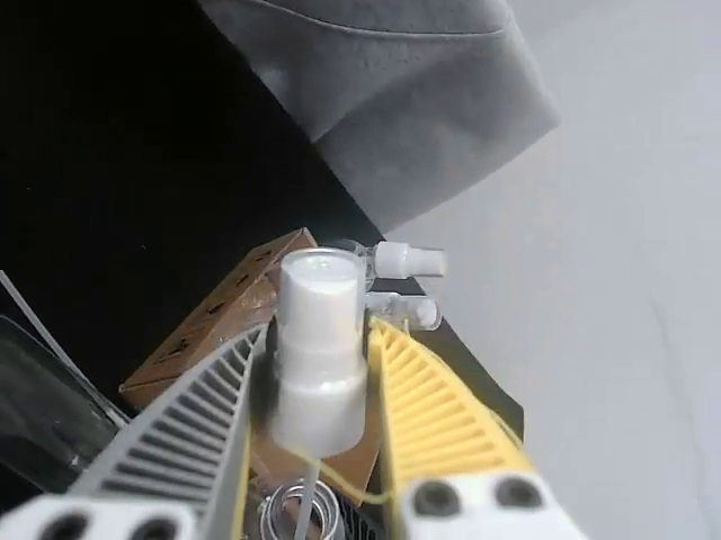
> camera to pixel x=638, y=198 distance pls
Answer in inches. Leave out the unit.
31.4
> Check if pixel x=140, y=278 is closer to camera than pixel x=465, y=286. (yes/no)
yes
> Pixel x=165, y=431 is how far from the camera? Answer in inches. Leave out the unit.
3.5
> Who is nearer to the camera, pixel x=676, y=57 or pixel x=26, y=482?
pixel x=26, y=482
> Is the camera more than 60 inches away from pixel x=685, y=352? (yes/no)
no
